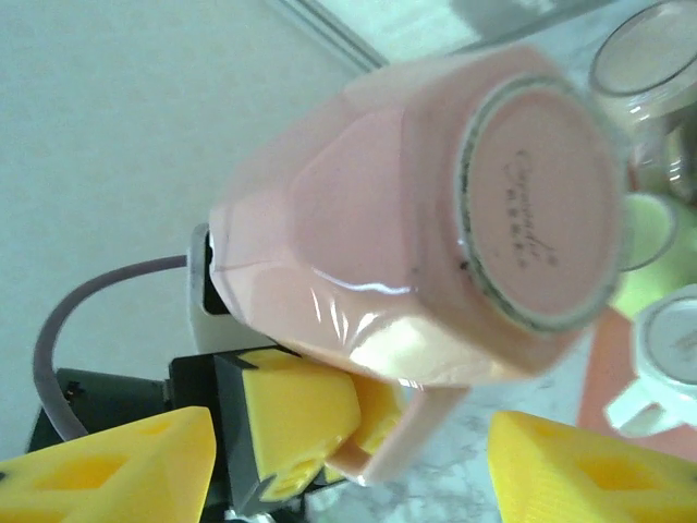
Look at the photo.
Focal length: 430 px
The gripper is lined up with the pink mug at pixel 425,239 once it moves 11 mm to the right and 49 mm up.
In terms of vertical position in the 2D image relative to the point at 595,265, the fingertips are further down.
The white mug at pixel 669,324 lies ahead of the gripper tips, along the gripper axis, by 123 mm.
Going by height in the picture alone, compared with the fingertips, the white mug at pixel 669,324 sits higher.
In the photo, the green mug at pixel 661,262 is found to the right of the gripper.
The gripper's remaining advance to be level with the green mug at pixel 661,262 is 158 mm.
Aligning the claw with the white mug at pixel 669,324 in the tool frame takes 167 mm to the right and 50 mm down.
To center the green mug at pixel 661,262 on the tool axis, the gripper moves 180 mm to the right and 30 mm down.
